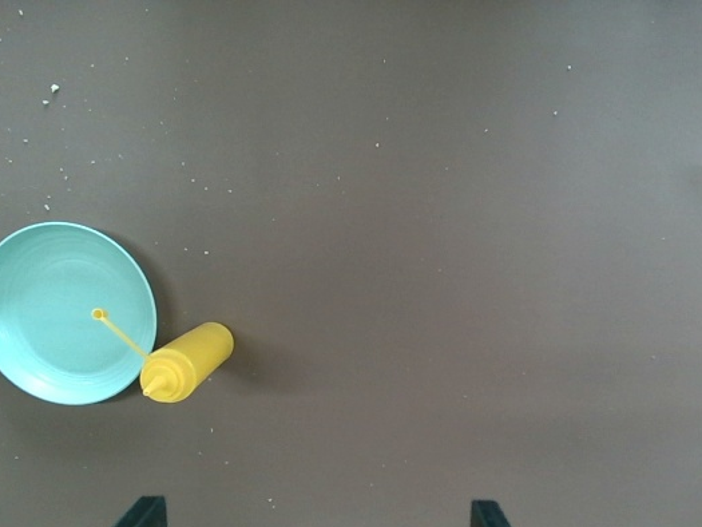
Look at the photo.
distance from fingertips to the yellow mustard bottle (centimeters)?
30.2

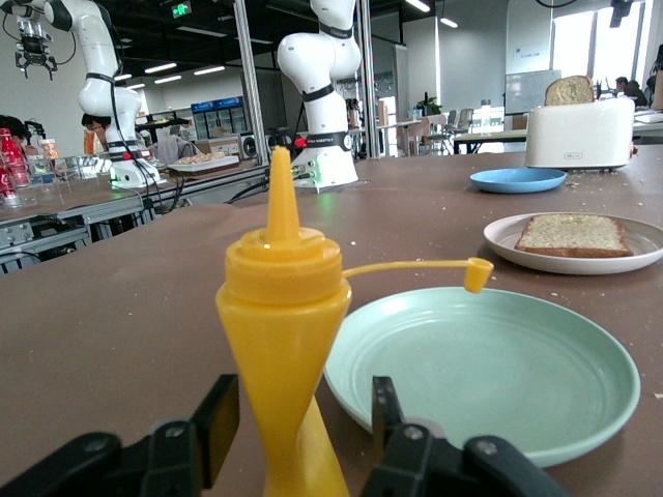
distance from fingertips to the mint-green plate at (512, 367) (centimeters)?
18.5

